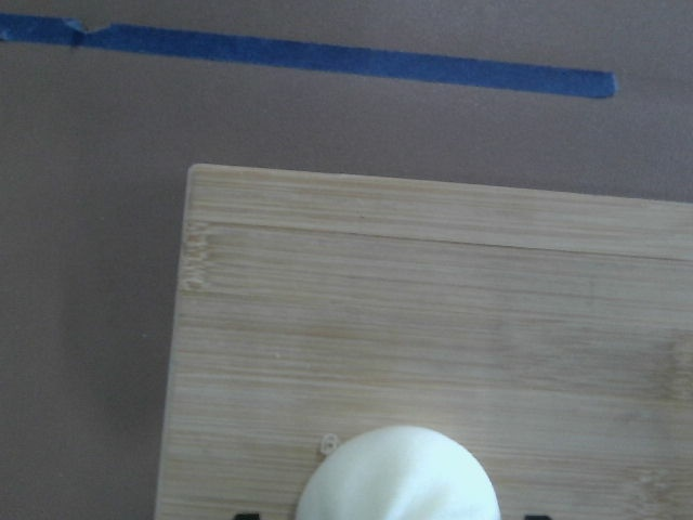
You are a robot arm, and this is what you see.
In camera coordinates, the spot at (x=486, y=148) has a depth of 182 mm.
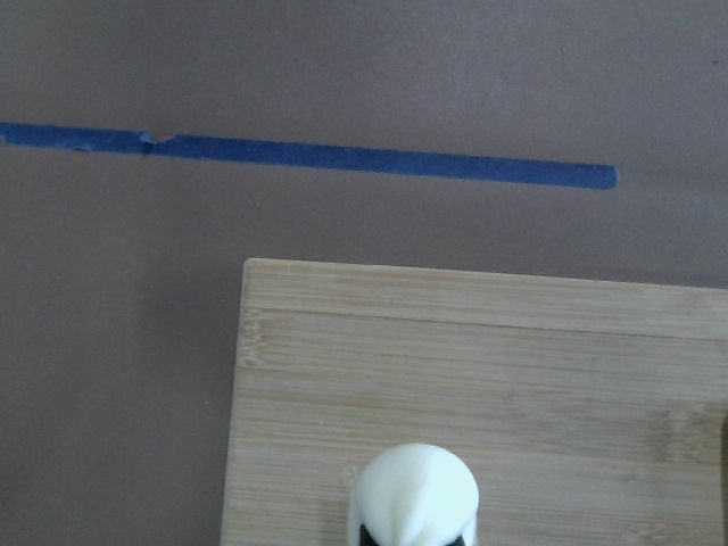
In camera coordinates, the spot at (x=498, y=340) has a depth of 199 mm.
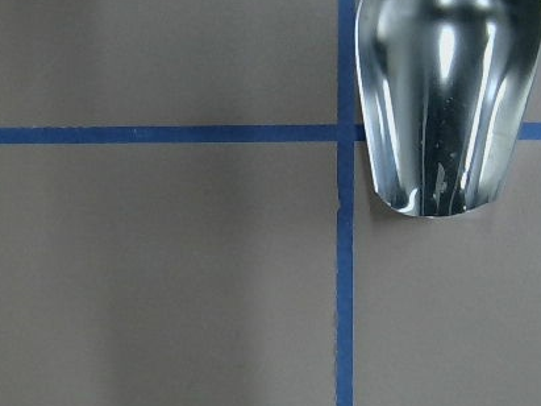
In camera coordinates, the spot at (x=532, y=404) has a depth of 346 mm.
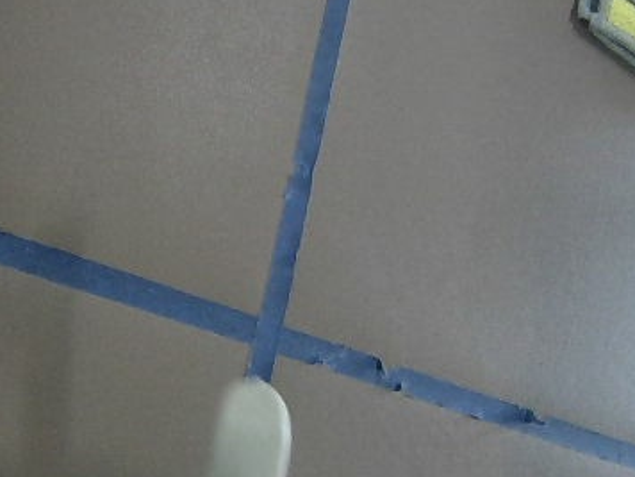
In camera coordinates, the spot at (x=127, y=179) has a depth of 258 mm.
